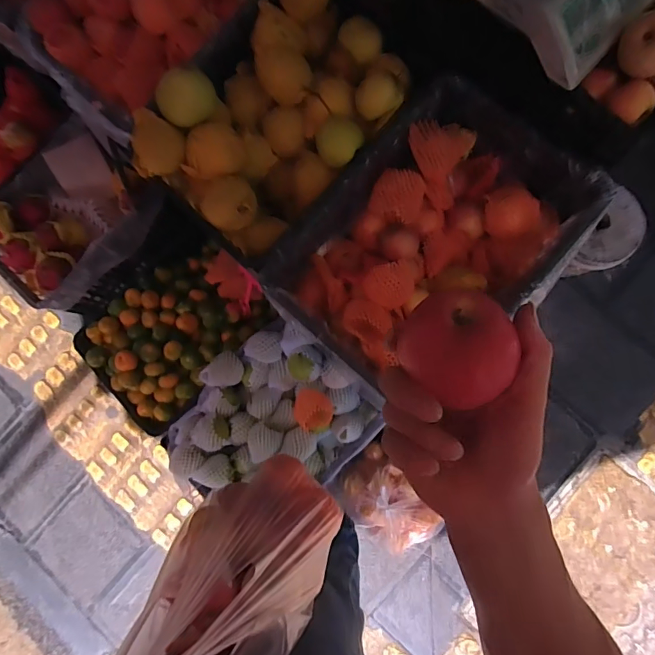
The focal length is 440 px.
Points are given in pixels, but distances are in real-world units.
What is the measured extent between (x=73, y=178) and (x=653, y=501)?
1.879m

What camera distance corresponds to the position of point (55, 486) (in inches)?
56.02

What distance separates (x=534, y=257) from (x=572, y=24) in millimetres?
351

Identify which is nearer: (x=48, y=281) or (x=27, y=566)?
(x=48, y=281)

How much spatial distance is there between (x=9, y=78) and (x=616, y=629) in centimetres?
228.0

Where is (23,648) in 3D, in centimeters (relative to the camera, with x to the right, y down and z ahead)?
(-104.0, 110.2, 151.0)

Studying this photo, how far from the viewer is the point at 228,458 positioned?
3.385 feet

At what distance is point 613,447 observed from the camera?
49.16 inches

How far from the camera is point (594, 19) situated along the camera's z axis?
23.17 inches

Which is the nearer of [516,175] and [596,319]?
[516,175]

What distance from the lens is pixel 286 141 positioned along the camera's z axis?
82.2cm

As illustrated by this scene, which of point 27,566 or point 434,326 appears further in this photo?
point 27,566

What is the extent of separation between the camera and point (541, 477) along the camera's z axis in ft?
4.083

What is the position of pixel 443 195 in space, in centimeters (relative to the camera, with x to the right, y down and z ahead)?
(21.4, -24.1, 82.0)

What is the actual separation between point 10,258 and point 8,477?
0.736 meters

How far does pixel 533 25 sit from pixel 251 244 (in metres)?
0.524

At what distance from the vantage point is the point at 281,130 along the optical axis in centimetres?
81.5

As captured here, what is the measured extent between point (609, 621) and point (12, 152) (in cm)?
207.2

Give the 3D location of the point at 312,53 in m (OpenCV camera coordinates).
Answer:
(-0.026, -0.504, 0.834)

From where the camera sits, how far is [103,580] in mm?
1380

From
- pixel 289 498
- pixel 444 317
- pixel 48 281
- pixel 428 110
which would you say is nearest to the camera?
pixel 444 317

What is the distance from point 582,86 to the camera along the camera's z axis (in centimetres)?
64.0

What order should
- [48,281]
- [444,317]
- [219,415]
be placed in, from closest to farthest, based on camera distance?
1. [444,317]
2. [219,415]
3. [48,281]
